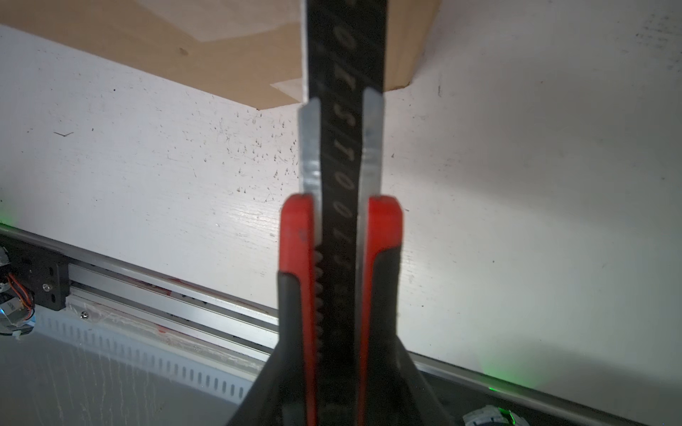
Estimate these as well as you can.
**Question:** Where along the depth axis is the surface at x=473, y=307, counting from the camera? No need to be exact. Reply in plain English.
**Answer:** The surface at x=473, y=307 has a depth from the camera of 22 centimeters.

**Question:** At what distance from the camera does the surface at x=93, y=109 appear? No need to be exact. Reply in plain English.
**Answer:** The surface at x=93, y=109 appears at a camera distance of 24 centimeters.

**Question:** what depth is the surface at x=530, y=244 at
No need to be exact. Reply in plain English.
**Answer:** The surface at x=530, y=244 appears at a camera distance of 20 centimeters.

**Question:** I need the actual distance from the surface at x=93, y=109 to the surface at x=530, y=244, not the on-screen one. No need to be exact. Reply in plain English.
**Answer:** The real-world distance between the surface at x=93, y=109 and the surface at x=530, y=244 is approximately 44 centimeters.

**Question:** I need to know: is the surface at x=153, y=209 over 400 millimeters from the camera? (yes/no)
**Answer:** no

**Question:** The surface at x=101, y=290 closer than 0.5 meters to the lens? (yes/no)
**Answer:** yes

